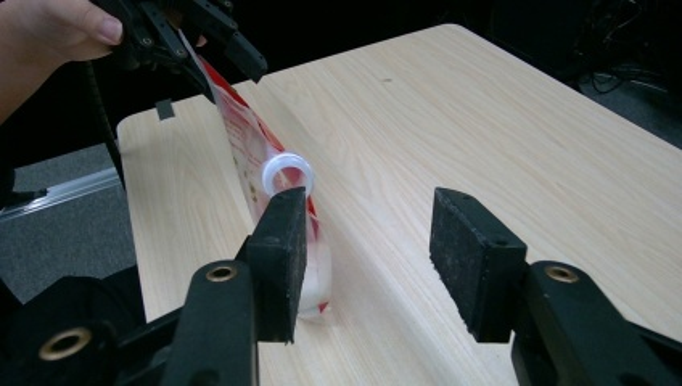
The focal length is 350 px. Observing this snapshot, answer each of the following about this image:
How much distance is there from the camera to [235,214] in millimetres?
369

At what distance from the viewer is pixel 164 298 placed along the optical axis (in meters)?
0.310

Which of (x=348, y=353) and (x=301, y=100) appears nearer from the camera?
(x=348, y=353)

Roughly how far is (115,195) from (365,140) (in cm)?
110.4

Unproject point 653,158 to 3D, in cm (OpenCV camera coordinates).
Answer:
(36.7, -4.0, 40.6)

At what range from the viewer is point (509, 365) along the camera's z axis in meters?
0.266

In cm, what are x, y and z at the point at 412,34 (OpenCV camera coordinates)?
(12.8, -28.1, 62.0)

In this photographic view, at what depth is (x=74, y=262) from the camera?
3.384 feet

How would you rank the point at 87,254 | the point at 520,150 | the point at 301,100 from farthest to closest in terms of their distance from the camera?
the point at 87,254
the point at 301,100
the point at 520,150

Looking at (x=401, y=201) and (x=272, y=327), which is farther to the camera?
(x=401, y=201)

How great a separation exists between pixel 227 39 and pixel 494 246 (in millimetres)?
300

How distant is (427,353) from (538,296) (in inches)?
9.36

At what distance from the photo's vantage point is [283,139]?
17.61 inches

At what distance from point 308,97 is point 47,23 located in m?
0.299

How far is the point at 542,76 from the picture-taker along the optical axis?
0.523 metres

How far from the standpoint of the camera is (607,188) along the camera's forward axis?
0.377m

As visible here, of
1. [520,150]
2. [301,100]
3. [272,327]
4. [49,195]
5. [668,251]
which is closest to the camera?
[272,327]

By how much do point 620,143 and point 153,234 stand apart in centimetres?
54.7

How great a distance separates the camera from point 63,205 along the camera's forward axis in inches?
46.08

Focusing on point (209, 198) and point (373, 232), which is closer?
point (373, 232)

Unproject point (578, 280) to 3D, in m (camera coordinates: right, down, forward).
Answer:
(0.045, 0.017, 0.066)

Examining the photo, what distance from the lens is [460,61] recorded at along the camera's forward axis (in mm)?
556

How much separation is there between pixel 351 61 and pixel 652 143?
418mm
